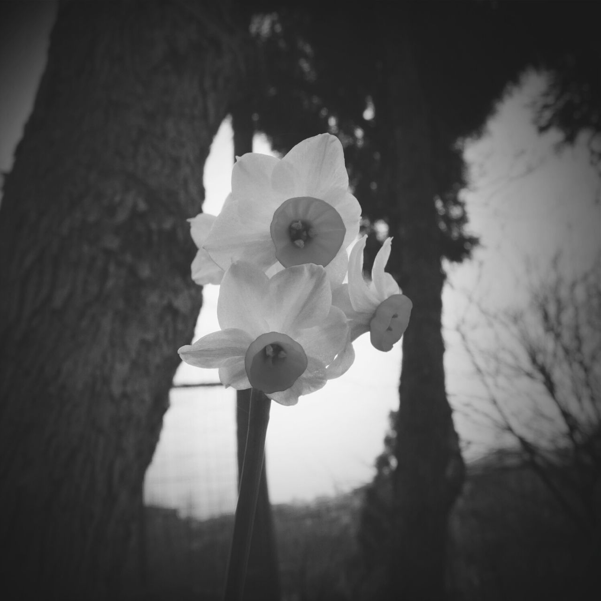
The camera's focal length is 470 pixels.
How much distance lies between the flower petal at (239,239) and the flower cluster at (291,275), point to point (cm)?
2cm.
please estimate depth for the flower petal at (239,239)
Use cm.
11cm.
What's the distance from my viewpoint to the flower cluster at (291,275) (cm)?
9cm.
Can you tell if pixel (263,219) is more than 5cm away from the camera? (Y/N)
Y.
